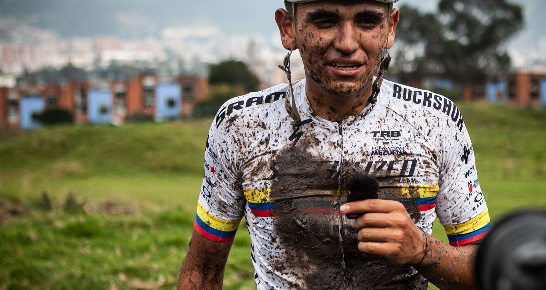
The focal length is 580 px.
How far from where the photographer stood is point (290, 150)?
311 centimetres

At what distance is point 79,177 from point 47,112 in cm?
5033

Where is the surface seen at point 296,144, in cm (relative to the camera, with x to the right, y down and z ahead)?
(13, 0, 313)

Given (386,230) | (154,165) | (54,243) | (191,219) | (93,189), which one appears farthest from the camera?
(154,165)

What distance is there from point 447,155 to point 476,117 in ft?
147

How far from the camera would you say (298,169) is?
10.1ft

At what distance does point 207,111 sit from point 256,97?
63074mm

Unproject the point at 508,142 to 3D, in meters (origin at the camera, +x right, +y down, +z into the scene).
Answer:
(13.92, -0.13, 33.50)

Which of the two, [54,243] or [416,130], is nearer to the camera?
[416,130]

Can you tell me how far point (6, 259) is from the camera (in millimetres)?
9642

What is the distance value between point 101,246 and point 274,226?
8519 millimetres

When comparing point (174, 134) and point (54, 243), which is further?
point (174, 134)

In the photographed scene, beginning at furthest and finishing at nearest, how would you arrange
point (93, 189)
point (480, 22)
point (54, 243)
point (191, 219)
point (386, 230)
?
point (480, 22) → point (93, 189) → point (191, 219) → point (54, 243) → point (386, 230)

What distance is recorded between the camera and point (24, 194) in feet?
58.6

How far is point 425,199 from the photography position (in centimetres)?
301

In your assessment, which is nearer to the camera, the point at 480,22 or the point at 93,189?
the point at 93,189

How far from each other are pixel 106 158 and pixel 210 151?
3115 cm

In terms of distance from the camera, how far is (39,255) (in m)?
10.1

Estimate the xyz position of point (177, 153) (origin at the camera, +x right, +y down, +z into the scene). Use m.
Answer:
(-5.34, 0.49, 32.79)

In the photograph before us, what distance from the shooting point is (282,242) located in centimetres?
311

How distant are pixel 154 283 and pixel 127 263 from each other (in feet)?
3.33

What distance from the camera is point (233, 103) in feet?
11.1

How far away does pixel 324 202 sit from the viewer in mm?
3030
